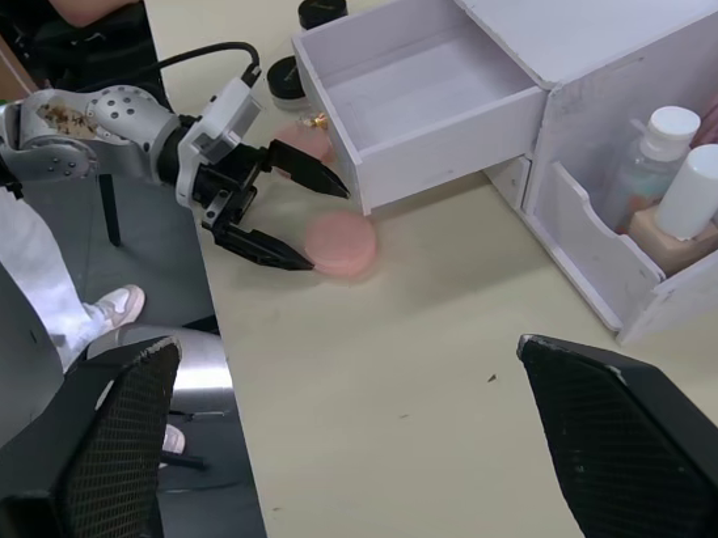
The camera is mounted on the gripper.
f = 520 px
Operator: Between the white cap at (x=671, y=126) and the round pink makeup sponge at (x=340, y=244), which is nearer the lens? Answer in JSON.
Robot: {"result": "white cap"}
